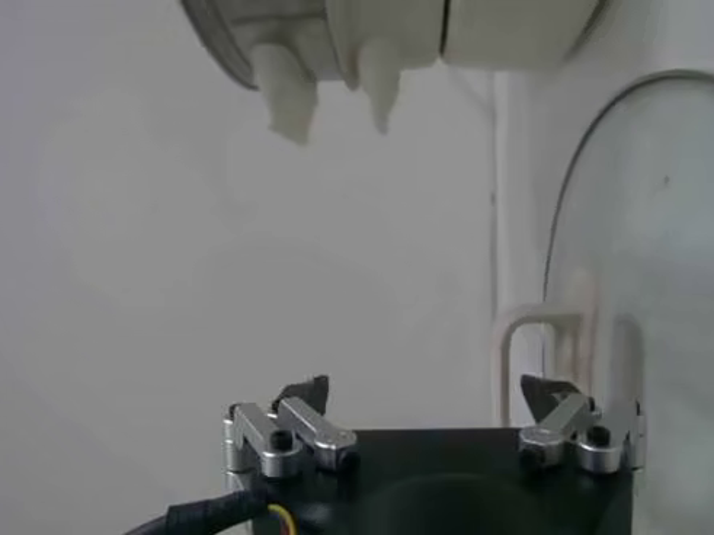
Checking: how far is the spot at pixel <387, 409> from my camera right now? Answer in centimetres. About 64 centimetres
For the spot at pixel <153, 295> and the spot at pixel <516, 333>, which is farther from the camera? The spot at pixel <153, 295>
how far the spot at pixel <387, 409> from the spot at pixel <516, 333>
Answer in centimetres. About 23 centimetres
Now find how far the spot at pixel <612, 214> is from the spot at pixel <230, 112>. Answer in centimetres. About 51 centimetres
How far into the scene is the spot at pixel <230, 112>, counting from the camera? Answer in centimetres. About 62 centimetres
